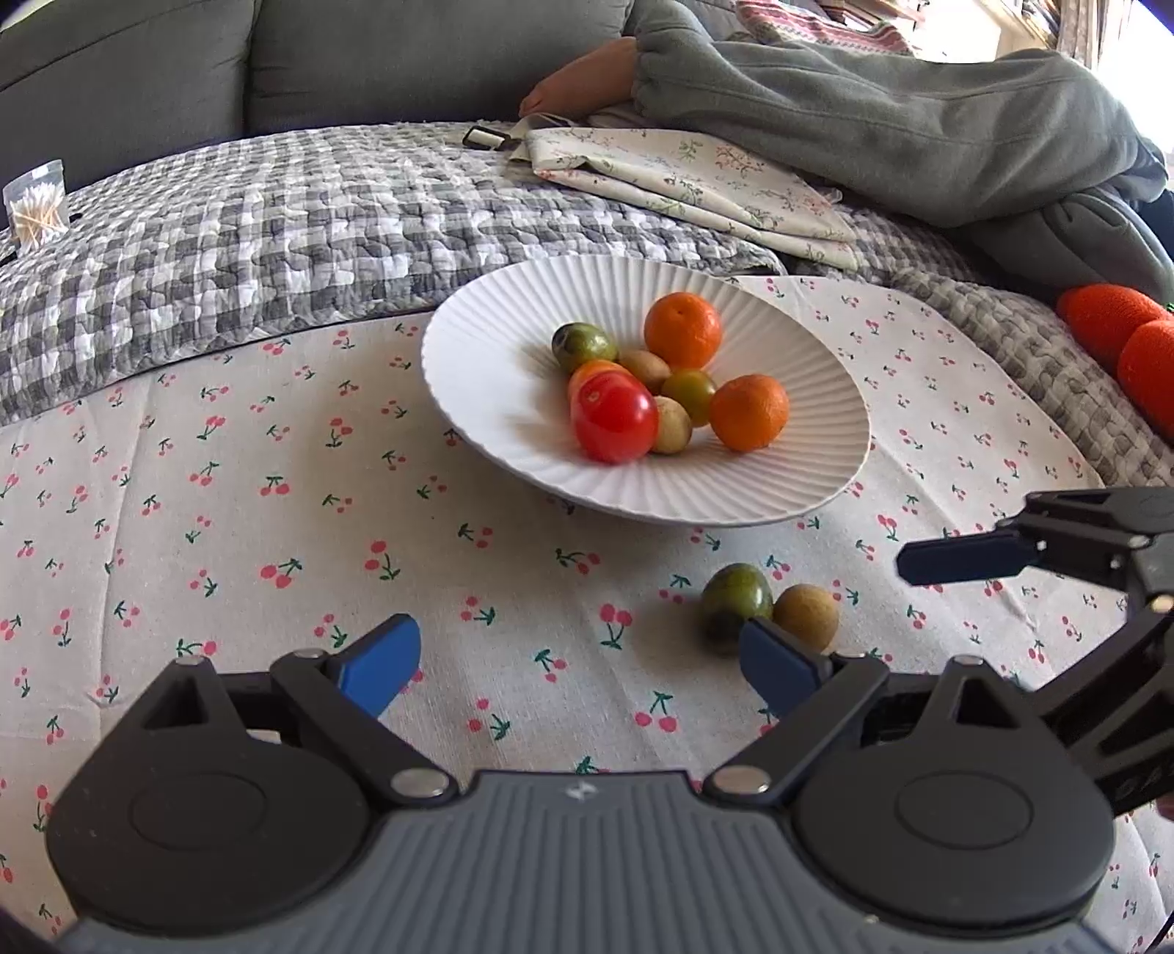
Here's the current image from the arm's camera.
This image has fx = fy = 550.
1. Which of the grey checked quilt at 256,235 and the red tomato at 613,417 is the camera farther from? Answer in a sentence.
The farther one is the grey checked quilt.
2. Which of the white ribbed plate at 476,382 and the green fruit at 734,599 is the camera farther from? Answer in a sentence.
The farther one is the white ribbed plate.
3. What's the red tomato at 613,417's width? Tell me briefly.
3.5 centimeters, roughly.
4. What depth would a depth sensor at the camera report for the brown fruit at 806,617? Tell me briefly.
About 18.1 centimeters.
